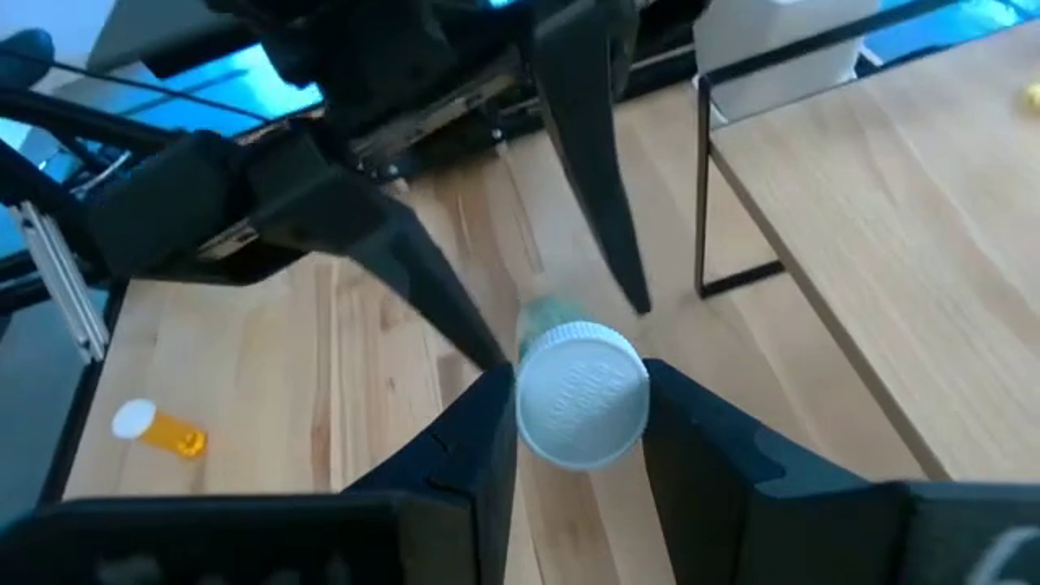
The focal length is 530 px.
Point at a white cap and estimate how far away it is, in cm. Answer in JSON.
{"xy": [582, 379], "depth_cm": 9.7}
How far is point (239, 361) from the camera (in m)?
0.449
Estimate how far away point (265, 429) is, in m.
0.404
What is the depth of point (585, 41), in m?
0.149
